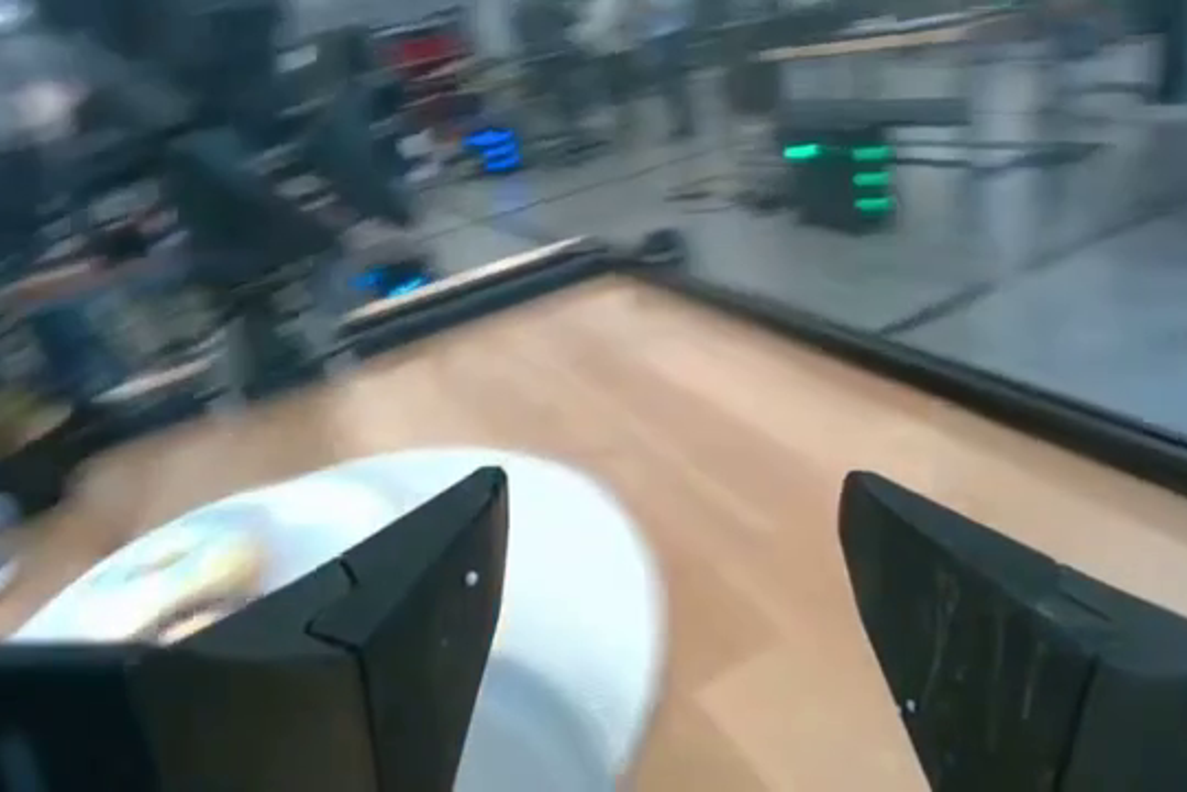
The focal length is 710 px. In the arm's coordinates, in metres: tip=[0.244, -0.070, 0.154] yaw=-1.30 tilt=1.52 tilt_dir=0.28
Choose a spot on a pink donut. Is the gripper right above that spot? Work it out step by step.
Pink donut: at (207, 581)
Spot straight below the gripper: below the picture
Error right in the picture ≈ -0.249 m
Error up in the picture ≈ 0.201 m
Picture right, in the arm's axes = (cos(yaw), sin(yaw)) = (cos(-1.30), sin(-1.30)) = (0.267, -0.964)
Picture up, in the arm's axes = (-sin(yaw), cos(yaw)) = (0.964, 0.267)
Move = error right · picture right + error up · picture up = -0.249 · (0.267, -0.964) + 0.201 · (0.964, 0.267) = (0.127, 0.294) m
Target = tip + move = (0.244, -0.070) + (0.127, 0.294) = (0.371, 0.224) m
Length of the move = √(0.127² + 0.294²) = 0.320 m
Lined up (within 0.02 m)? 0.320 ≥ 0.02, so no
